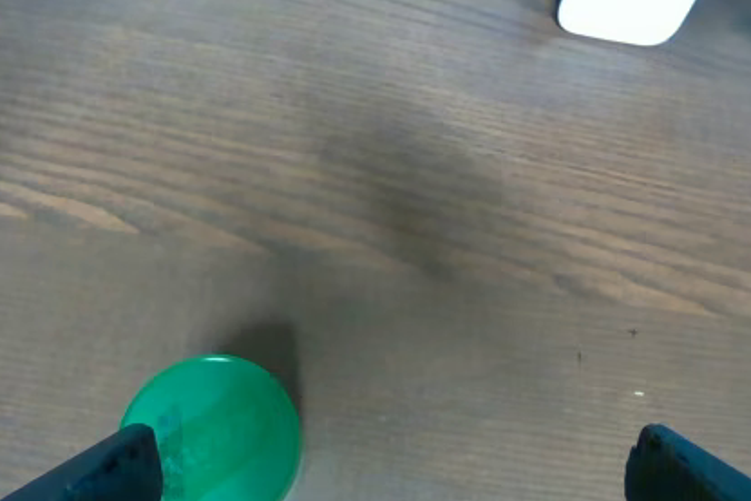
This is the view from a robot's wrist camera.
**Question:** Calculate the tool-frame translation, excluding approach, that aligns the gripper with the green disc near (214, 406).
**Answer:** 62 millimeters to the left; 70 millimeters down

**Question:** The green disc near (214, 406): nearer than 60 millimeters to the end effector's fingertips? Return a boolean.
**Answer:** false

